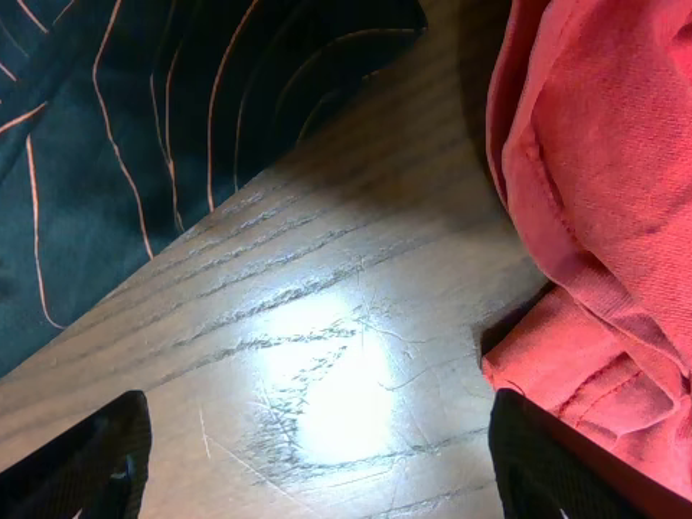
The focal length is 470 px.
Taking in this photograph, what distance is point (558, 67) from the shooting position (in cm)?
11.6

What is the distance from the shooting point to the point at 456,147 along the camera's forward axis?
0.433 ft

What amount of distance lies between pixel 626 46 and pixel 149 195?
0.126 meters

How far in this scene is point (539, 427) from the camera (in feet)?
0.255

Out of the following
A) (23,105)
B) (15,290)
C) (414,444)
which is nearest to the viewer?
(23,105)

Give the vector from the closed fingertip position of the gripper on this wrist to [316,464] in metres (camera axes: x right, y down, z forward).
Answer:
(-0.004, 0.038, 0.069)

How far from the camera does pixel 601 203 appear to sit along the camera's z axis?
11.8 cm

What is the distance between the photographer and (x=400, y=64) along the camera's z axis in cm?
12.5

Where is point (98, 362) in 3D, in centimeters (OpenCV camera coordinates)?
(-8.3, 3.5, 15.2)

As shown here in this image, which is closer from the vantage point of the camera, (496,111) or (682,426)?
(496,111)

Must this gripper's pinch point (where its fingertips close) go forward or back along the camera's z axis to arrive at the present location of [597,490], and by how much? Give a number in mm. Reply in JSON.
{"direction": "back", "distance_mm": 32}

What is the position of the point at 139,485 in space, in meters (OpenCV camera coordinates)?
(-0.040, 0.043, 0.087)

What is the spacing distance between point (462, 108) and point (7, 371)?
6.49 inches

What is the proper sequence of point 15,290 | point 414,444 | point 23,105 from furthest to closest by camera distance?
point 414,444, point 15,290, point 23,105

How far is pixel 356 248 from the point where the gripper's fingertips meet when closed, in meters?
0.060

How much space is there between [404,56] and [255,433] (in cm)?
12.8

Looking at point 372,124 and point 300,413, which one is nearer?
point 372,124

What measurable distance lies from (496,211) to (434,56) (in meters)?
0.046

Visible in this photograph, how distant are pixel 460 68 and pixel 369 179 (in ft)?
0.123

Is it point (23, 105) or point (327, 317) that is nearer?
point (23, 105)

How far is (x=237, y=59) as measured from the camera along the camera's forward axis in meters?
0.117

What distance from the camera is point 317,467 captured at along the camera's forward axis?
0.539 feet

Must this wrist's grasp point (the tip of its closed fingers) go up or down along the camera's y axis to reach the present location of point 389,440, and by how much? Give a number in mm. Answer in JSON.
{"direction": "down", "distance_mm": 27}

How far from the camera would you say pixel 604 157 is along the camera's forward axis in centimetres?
11.6

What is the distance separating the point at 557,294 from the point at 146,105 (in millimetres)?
126

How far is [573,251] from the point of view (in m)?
0.127

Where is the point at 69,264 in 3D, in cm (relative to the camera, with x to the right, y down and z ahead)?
(-8.4, 0.2, 13.6)
